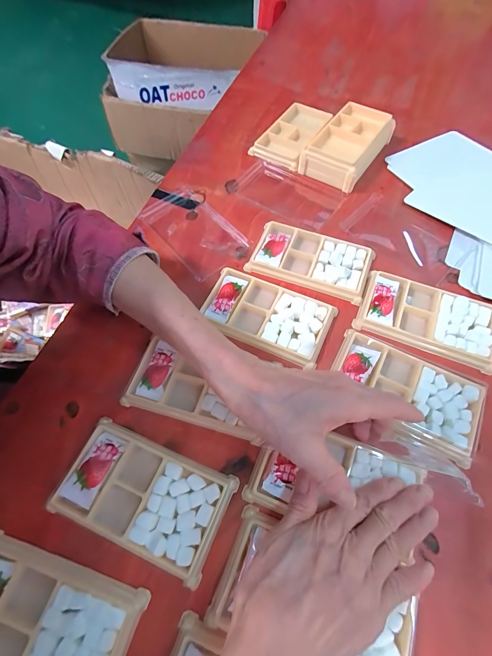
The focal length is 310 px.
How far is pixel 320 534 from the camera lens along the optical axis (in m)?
0.201

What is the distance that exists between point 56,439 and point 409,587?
30.2 centimetres

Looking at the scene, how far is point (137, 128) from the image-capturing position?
1301 mm

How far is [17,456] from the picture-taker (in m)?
0.278

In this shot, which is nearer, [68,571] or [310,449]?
[310,449]

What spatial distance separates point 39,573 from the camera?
0.744 ft

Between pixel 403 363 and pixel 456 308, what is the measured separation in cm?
8.9

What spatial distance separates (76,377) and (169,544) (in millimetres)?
180

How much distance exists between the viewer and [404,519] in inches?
8.71

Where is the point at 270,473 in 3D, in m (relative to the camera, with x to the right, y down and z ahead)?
(0.020, 0.120, 0.251)

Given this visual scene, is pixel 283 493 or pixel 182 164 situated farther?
pixel 182 164

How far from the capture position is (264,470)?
0.831 ft

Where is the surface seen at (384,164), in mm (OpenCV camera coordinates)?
(204, -239, 458)

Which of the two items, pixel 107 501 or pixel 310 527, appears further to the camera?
pixel 107 501

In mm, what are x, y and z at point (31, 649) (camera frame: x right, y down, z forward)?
(-145, 218, 207)

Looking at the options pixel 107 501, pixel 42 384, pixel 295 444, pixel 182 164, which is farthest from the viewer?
pixel 182 164

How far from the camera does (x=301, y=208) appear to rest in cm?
42.3

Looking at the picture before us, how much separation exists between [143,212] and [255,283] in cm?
18.7

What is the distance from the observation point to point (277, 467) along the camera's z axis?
25.2 centimetres

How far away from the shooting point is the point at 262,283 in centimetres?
34.9

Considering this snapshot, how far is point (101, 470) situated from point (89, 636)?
106 mm

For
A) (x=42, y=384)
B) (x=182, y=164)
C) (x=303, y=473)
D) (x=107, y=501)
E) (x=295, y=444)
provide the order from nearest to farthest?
(x=295, y=444) → (x=303, y=473) → (x=107, y=501) → (x=42, y=384) → (x=182, y=164)

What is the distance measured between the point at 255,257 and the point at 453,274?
230mm
